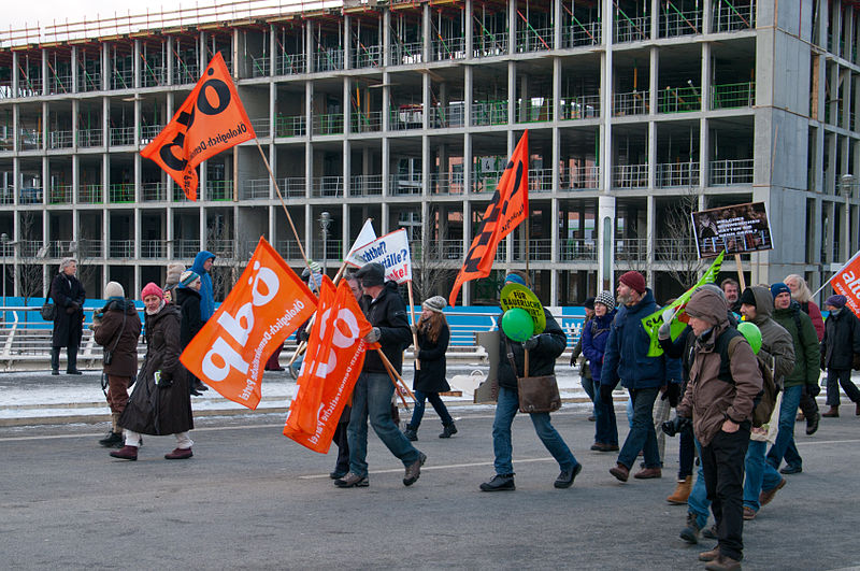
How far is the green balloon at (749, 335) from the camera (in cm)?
696.9
